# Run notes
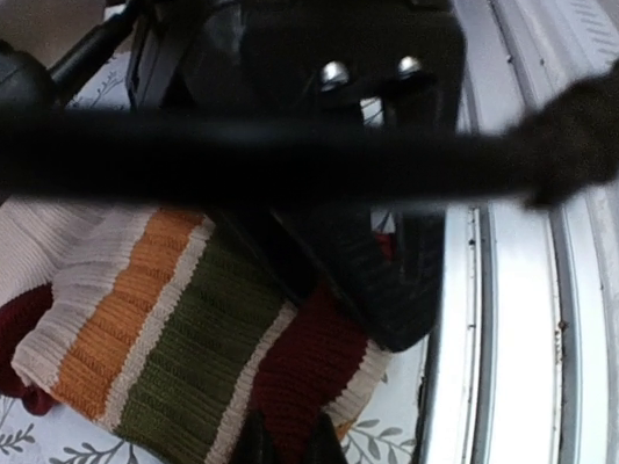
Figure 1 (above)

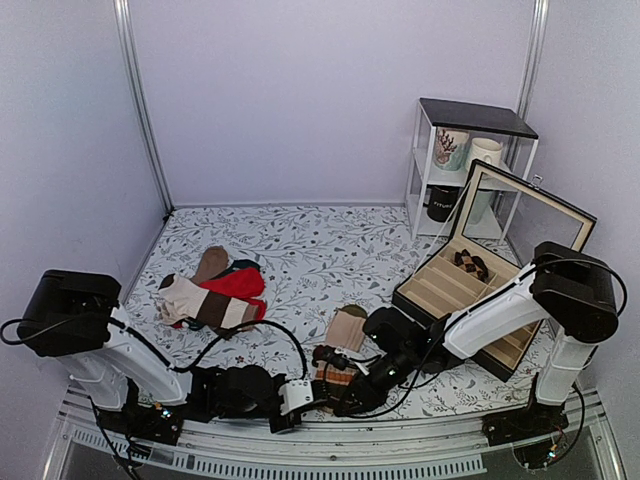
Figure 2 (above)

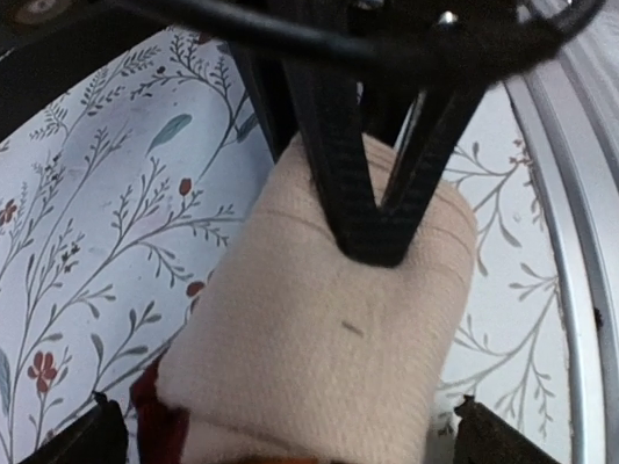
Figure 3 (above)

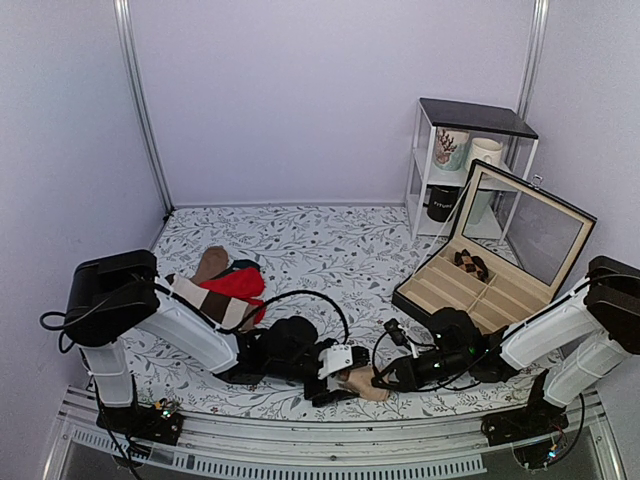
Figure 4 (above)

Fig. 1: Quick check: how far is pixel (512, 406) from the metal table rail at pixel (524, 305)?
About 0.033 meters apart.
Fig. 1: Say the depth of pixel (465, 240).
0.130 meters from the camera.
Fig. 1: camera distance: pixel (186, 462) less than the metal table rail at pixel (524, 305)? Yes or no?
Yes
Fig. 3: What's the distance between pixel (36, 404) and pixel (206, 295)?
Just about 0.093 meters.
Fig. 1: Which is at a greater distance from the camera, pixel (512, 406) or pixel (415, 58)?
Pixel (512, 406) is the more distant one.
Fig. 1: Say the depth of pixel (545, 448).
I'd say 0.090 meters.
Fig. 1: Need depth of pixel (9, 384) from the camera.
I'd say 0.106 meters.
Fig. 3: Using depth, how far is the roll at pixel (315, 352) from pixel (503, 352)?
It comes to 0.075 meters.
